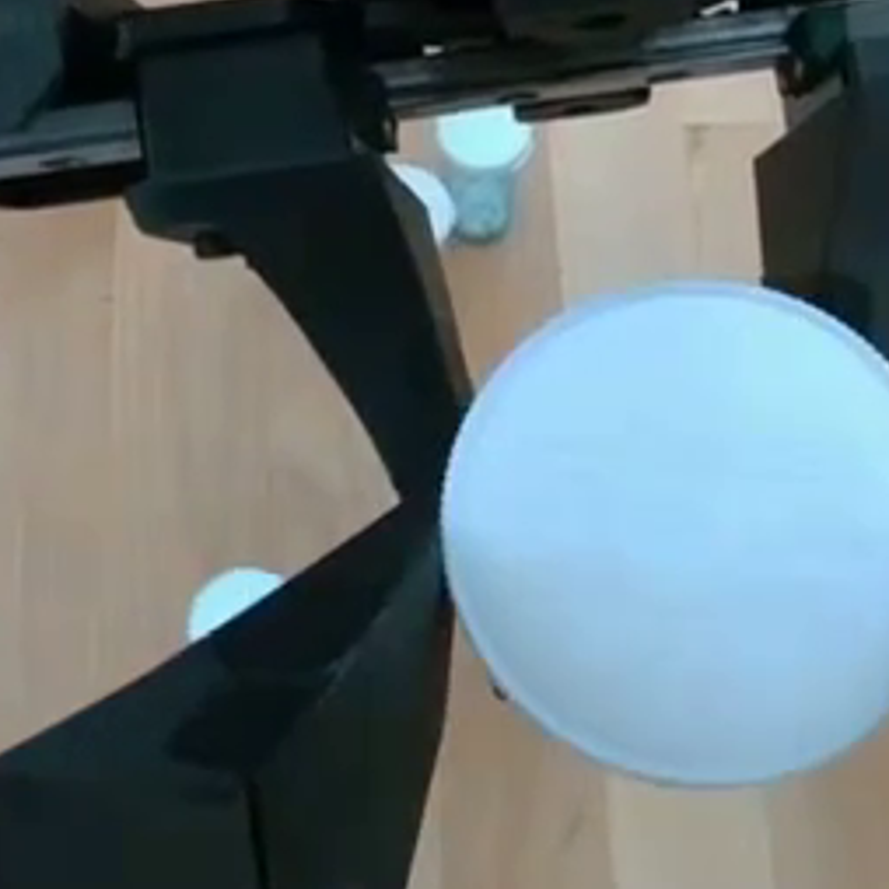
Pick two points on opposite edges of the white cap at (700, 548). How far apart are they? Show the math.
Real size: about 4.5 cm
Edge pixels: (700, 285), (700, 782)
Size in the image = 782 - 285 = 497 px
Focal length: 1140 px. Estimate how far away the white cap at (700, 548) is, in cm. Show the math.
Depth = focal length * real size / size in the image = 1140 * 4.5 / 497 = 10.3 cm
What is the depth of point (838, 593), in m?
0.101
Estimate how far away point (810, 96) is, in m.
0.148
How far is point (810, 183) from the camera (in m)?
0.147
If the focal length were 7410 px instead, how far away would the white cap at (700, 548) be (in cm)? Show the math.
Depth = focal length * real size / size in the image = 7410 * 4.5 / 497 = 67.1 cm
